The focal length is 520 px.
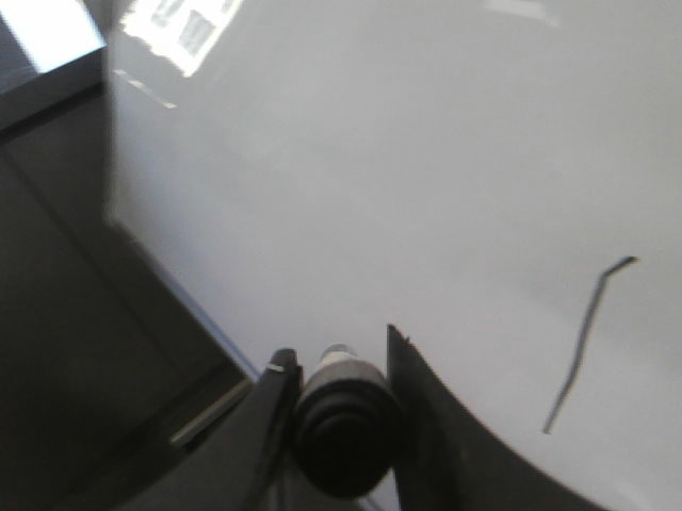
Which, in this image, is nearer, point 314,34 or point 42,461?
point 314,34

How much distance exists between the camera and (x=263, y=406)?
8.6 cm

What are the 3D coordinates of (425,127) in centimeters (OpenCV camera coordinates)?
(5.6, -7.4, 33.4)

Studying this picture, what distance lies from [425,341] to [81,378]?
32.90 inches

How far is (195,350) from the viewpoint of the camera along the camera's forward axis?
113.7 cm

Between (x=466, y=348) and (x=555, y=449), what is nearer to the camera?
(x=555, y=449)

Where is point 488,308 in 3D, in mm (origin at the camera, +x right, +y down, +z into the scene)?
(93, 40, 324)

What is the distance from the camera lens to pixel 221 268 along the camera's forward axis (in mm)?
542

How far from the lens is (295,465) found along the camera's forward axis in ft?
0.231

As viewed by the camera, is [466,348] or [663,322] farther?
[466,348]

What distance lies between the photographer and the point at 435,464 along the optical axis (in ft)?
0.228

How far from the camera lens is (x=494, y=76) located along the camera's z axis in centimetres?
29.6

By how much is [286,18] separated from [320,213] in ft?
0.496

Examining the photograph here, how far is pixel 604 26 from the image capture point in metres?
0.252

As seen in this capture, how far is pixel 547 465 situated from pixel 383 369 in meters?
0.128

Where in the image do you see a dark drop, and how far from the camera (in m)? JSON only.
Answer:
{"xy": [346, 439], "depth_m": 0.082}

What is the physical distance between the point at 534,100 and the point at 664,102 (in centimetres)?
6.2

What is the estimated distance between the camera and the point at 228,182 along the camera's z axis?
0.502 meters
